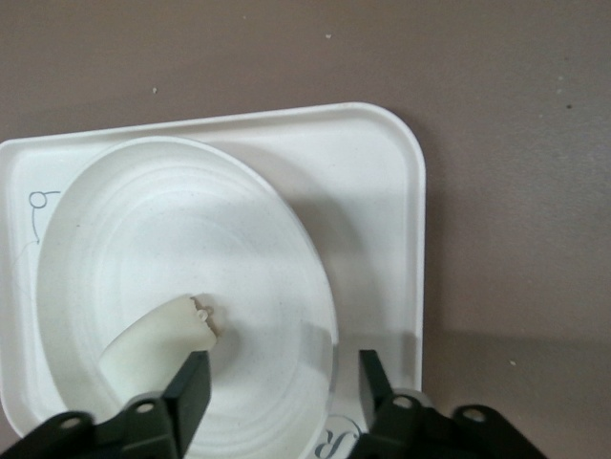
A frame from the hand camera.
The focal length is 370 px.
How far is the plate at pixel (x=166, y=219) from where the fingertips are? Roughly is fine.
approx. 4 inches

